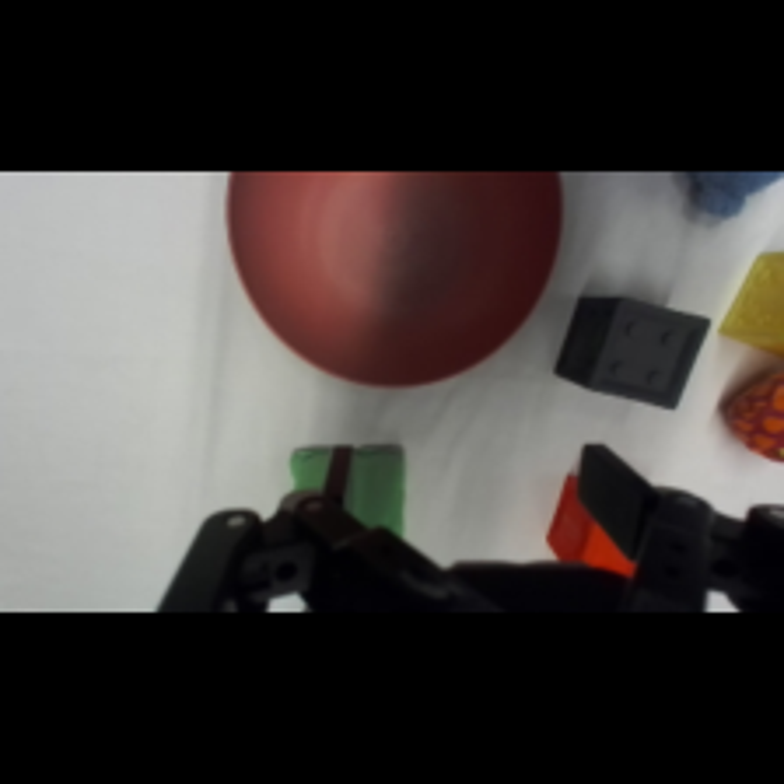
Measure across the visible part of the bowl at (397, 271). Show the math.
Physical span ≈ 16.6 cm
Edge pixels: (243, 278), (547, 278)
Apparent span = 547 - 243 = 304 px
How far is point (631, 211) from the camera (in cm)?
27.4
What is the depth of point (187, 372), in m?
0.298
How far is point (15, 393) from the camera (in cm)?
30.1
